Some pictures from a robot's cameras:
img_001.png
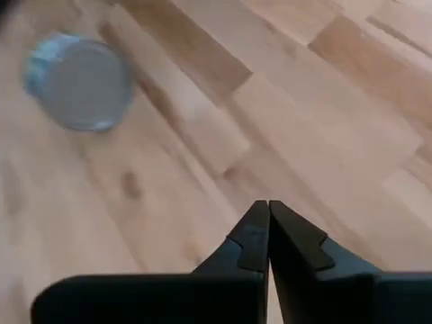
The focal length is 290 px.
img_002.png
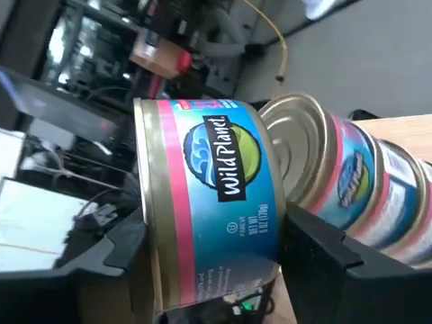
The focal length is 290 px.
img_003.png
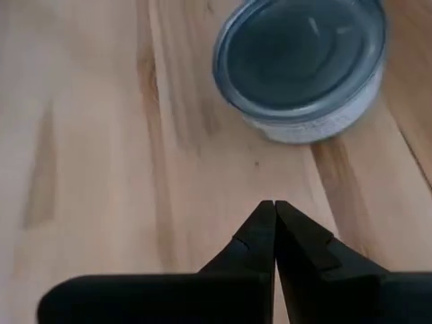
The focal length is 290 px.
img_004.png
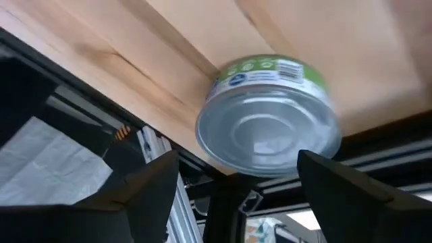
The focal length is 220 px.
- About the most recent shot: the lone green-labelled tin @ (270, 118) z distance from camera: 13 centimeters
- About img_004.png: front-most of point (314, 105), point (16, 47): Point (314, 105)
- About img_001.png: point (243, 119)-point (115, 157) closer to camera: Point (243, 119)
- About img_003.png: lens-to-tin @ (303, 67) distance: 13 centimeters
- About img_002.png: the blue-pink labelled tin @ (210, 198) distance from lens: 9 centimeters
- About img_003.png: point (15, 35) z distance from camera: 35 centimeters
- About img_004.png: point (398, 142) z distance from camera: 15 centimeters
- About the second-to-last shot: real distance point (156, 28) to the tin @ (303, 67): 16 centimeters
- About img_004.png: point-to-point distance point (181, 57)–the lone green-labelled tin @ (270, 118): 7 centimeters
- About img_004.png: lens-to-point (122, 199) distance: 6 centimeters
